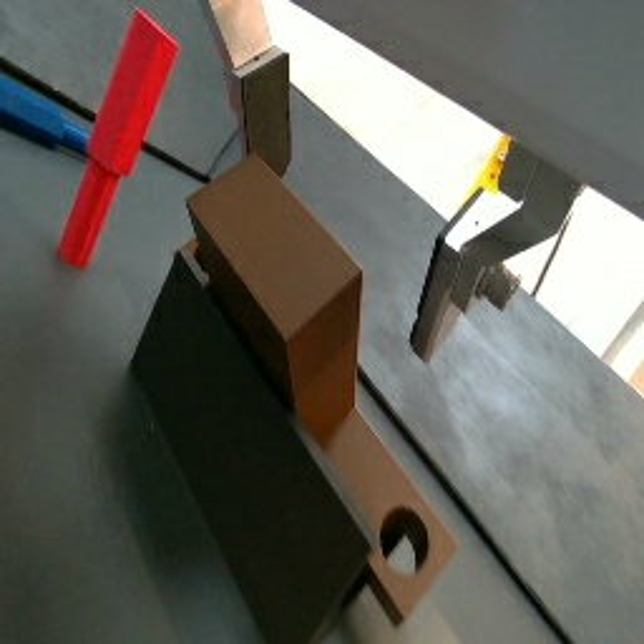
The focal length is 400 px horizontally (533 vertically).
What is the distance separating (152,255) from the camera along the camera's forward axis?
273 mm

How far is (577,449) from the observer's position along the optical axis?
343 millimetres

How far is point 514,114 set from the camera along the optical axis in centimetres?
6.4

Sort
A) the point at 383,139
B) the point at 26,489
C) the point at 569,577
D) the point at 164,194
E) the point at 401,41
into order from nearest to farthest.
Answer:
the point at 401,41 → the point at 26,489 → the point at 569,577 → the point at 164,194 → the point at 383,139

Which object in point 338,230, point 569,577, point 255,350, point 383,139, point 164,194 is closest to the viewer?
point 255,350

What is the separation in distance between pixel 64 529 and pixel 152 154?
39.2cm

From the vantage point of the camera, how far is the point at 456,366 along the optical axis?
37.9 centimetres

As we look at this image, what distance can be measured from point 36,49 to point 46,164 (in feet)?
0.443

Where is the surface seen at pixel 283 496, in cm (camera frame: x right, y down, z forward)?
(-1.1, 4.4, 13.3)

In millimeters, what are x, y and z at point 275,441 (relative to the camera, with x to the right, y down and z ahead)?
(-13, 30, 136)

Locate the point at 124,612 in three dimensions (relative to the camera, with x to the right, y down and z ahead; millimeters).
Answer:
(-54, 61, 110)

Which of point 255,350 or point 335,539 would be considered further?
point 255,350

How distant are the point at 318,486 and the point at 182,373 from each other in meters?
0.071

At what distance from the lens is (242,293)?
0.126 meters

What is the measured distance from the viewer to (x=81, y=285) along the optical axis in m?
0.198

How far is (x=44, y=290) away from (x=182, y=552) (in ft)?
0.371

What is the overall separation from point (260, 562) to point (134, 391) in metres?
0.081

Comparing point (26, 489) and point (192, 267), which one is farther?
point (192, 267)

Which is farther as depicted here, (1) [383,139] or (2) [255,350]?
(1) [383,139]

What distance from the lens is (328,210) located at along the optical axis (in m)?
0.479

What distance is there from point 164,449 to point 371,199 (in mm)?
385

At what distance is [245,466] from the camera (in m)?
0.143

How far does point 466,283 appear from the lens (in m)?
0.103
